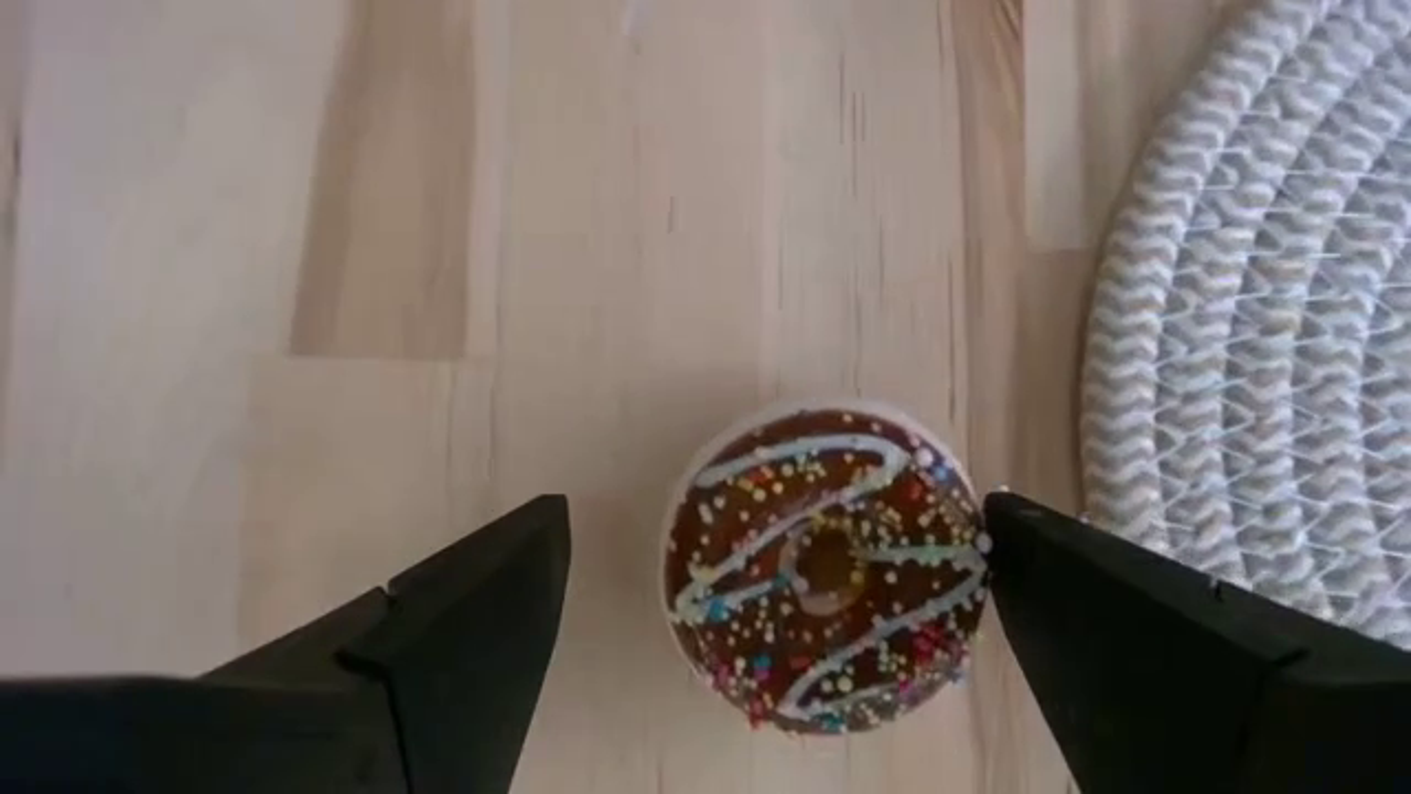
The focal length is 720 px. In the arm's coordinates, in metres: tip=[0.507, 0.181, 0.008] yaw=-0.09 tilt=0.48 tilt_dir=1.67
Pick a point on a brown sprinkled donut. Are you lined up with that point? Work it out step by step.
Brown sprinkled donut: pixel (821, 561)
Going straight down, the gripper lands at: (788, 521)
Gap right in the picture ~ 0.004 m
Gap up in the picture ~ -0.005 m
Picture right, in the arm's axes = (cos(yaw), sin(yaw)) = (cos(-0.09), sin(-0.09)) = (0.996, -0.090)
Picture up, in the arm's axes = (-sin(yaw), cos(yaw)) = (0.090, 0.996)
Move = gap right * picture right + gap up * picture up = 0.004 * (0.996, -0.090) + (-0.005) * (0.090, 0.996) = (0.004, -0.005) m
Goal = tip + move = (0.507, 0.181) + (0.004, -0.005) = (0.511, 0.176) m
Length of the move = sqrt(0.004**2 + (-0.005)**2) = 0.006 m
Lined up (within 0.02 m)? 0.006 < 0.02, so yes
